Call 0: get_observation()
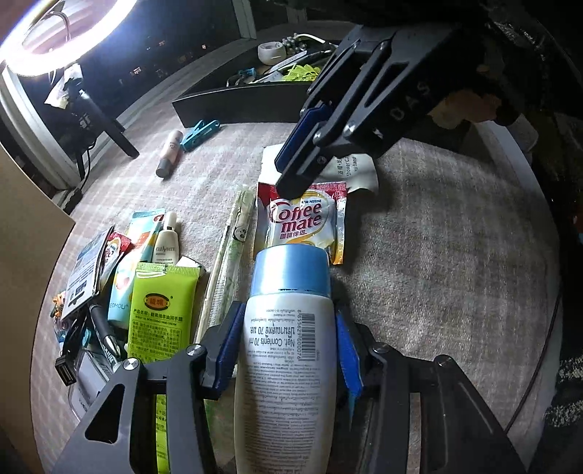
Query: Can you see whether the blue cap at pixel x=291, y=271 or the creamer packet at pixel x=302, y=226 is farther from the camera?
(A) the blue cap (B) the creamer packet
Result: (B)
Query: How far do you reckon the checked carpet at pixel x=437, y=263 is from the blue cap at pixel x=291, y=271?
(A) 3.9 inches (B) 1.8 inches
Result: (A)
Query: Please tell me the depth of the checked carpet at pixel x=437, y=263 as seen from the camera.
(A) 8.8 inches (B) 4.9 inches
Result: (B)
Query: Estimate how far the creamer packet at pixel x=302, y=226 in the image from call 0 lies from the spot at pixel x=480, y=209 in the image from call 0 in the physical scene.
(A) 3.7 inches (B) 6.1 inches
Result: (B)
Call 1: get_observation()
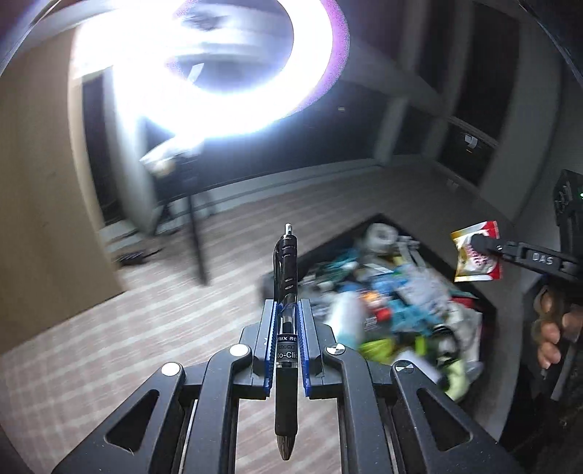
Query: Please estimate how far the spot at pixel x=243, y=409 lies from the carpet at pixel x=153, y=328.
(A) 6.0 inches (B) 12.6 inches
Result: (A)
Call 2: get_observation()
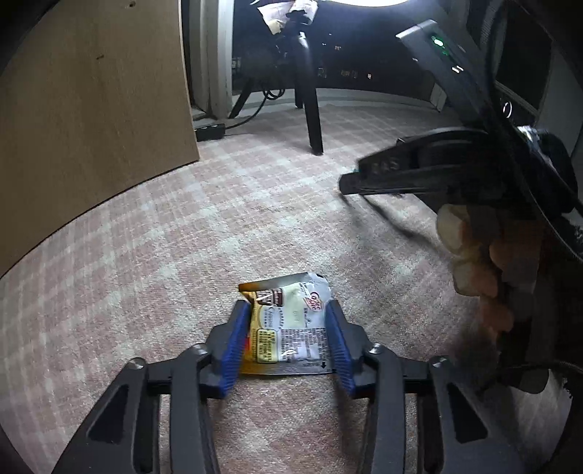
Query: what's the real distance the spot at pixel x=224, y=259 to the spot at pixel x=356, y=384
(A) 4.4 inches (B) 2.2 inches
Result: (A)
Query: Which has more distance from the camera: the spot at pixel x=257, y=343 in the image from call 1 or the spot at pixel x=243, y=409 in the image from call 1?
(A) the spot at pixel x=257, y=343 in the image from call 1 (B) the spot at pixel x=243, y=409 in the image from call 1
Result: (B)
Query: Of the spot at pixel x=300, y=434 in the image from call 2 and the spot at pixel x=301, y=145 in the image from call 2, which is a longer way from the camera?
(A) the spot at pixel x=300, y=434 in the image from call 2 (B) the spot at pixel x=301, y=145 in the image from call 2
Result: (B)
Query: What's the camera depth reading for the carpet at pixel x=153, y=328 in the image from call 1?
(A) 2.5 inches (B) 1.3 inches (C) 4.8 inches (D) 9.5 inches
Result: (D)
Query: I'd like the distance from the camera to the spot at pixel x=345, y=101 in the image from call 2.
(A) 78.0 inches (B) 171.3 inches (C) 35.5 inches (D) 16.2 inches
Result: (D)
